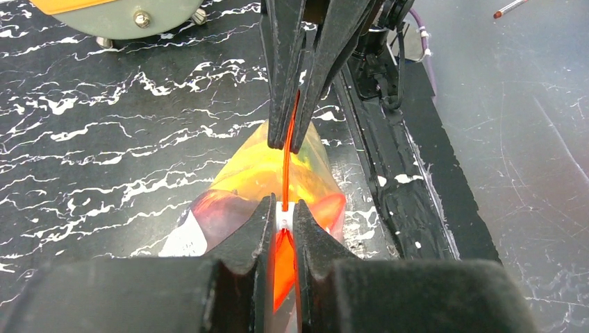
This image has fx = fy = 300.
Would the spot at (562,159) be more than 200 mm from the camera in this shot?
Answer: Yes
the depth at the spot at (407,219)? A rough figure will do.
Answer: About 395 mm from the camera.
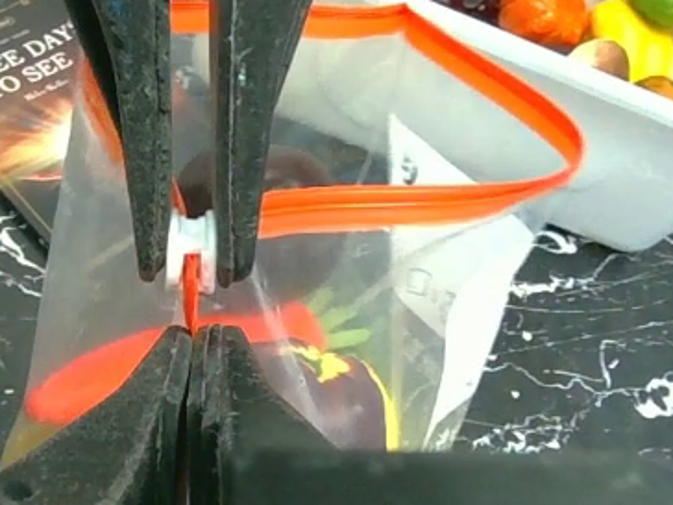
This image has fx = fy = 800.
Would the spot at (39,274) be more than 270 mm from the camera in this shot?
Answer: Yes
the depth at the spot at (26,128)? A rough figure will do.
Answer: About 485 mm from the camera.
